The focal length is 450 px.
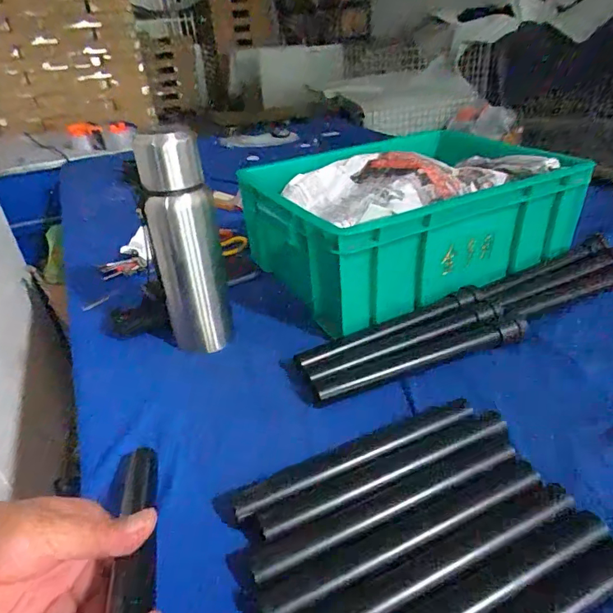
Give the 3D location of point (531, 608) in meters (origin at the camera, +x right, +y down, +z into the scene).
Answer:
(0.132, 0.177, 0.263)

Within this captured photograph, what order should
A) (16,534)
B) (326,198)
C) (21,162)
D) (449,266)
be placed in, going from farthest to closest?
1. (21,162)
2. (326,198)
3. (449,266)
4. (16,534)

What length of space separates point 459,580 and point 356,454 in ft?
0.380

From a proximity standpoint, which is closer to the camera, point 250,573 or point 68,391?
point 250,573

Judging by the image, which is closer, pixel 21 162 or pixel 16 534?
pixel 16 534

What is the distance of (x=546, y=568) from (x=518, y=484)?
0.061 m

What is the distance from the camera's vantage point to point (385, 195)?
557 mm

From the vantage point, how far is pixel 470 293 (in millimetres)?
553

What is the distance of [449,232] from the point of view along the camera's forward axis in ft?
1.684

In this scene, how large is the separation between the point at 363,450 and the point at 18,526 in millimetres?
242

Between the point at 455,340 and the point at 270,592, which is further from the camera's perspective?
the point at 455,340

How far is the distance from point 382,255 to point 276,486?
0.855 feet

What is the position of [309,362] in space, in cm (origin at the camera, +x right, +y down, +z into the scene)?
(0.3, 5.9, 47.2)

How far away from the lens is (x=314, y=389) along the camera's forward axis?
1.457ft

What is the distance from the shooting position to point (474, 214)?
1.697 feet

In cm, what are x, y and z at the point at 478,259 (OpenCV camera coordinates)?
(21.6, -5.9, 56.2)

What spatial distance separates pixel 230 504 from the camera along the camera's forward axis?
345 millimetres

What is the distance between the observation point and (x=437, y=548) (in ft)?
0.976

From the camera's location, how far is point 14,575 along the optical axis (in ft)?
0.833

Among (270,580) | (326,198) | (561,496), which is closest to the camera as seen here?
(270,580)

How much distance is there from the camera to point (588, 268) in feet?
1.946

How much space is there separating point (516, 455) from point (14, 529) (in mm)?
349

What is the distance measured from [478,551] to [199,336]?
0.353 metres
